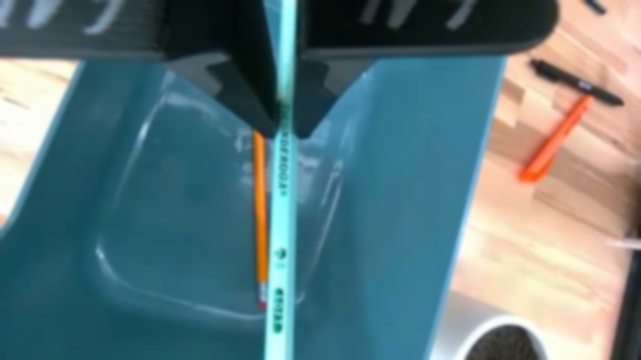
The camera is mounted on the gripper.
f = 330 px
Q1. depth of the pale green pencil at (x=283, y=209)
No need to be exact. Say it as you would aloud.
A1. Ten centimetres.

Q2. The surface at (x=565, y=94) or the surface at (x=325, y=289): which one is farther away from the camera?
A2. The surface at (x=565, y=94).

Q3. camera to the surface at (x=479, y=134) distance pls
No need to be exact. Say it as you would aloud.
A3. Sixteen centimetres.

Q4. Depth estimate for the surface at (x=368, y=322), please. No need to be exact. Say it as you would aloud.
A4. Eighteen centimetres.

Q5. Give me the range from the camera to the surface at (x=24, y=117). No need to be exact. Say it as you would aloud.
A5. Twenty centimetres.

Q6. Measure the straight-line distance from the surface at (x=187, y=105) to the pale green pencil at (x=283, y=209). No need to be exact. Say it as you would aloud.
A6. Seventeen centimetres.

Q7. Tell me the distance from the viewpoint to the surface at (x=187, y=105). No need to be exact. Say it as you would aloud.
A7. Twenty-three centimetres.

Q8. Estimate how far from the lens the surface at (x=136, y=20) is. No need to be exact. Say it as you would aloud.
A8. Four centimetres.

